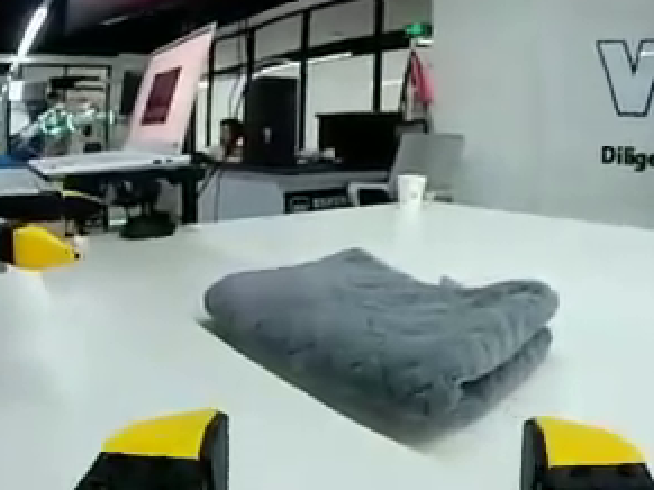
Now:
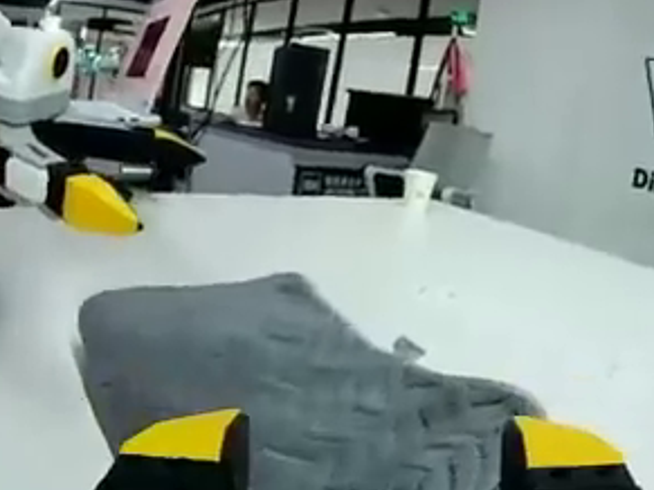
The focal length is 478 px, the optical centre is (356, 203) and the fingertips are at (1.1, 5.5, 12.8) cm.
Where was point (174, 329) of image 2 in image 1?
[287, 290]
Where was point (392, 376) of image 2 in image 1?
[448, 293]
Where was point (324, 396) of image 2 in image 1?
[408, 308]
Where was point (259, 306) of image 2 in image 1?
[338, 271]
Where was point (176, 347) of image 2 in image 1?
[294, 299]
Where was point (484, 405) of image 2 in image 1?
[518, 292]
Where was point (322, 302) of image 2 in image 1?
[381, 263]
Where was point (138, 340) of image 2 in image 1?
[267, 299]
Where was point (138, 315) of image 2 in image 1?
[256, 287]
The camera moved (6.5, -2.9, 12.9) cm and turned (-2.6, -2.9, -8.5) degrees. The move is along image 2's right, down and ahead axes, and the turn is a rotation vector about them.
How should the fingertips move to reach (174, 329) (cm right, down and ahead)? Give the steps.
In image 1: (287, 290)
Lens distortion: too large to triangulate
Depth: about 27.1 cm
Right of the camera: about -11.2 cm
Down from the camera: about 7.7 cm
From the fingertips = (right, down, depth) - fingertips = (-11.2, 7.7, 27.1) - (1.1, 5.5, 12.8) = (-12.3, 2.2, 14.3) cm
Between the fingers? no
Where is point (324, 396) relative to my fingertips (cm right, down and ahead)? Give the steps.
In image 1: (408, 308)
Lens distortion: too large to triangulate
Depth: about 23.3 cm
Right of the camera: about -1.6 cm
Down from the camera: about 10.0 cm
From the fingertips = (right, down, depth) - fingertips = (-1.6, 10.0, 23.3) - (1.1, 5.5, 12.8) = (-2.7, 4.5, 10.5) cm
Between the fingers? no
